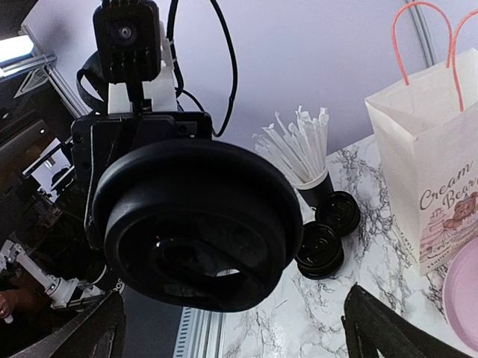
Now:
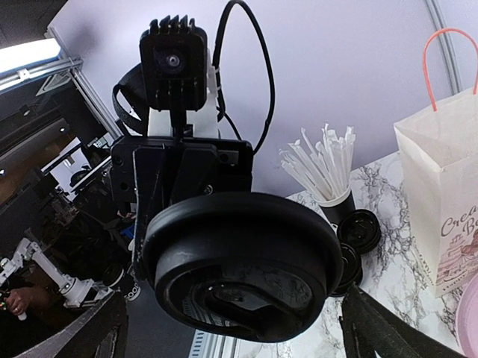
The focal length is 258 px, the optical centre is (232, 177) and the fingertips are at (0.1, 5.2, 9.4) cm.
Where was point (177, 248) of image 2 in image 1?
[122, 201]
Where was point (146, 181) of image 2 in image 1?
[101, 151]
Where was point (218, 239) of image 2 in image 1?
[162, 187]
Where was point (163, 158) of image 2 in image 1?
[120, 130]
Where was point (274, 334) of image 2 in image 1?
[237, 302]
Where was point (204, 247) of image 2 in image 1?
[146, 196]
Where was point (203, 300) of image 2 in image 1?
[154, 260]
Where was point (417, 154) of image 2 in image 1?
[389, 125]
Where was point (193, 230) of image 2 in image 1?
[138, 181]
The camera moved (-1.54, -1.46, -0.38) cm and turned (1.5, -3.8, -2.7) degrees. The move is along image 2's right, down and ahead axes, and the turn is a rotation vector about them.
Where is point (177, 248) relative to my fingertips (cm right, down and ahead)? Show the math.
Match in image 1: (122, 201)
Lens distortion: too large to triangulate
Depth by eye ≈ 8.6 cm
Right of the camera = (x - centre x) * depth / focal length = (177 - 232) * 8.6 / 258 = -1.8 cm
Down from the camera = (y - centre y) * depth / focal length = (248 - 177) * 8.6 / 258 = 2.4 cm
Offset = (right, down, depth) - fingertips = (-1.8, 2.4, 8.6) - (0.1, 5.2, 9.4) = (-1.9, -2.8, -0.8) cm
Would closing now pinch that exact spot? no
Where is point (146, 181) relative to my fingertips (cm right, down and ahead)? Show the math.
Match in image 1: (101, 151)
Lens distortion: too large to triangulate
Depth by eye ≈ 13.3 cm
Right of the camera ≈ -4.7 cm
Down from the camera ≈ 0.2 cm
Offset = (right, down, depth) - fingertips = (-4.7, 0.2, 13.3) - (0.1, 5.2, 9.4) = (-4.8, -5.0, 3.9) cm
Would closing now pinch that exact spot? no
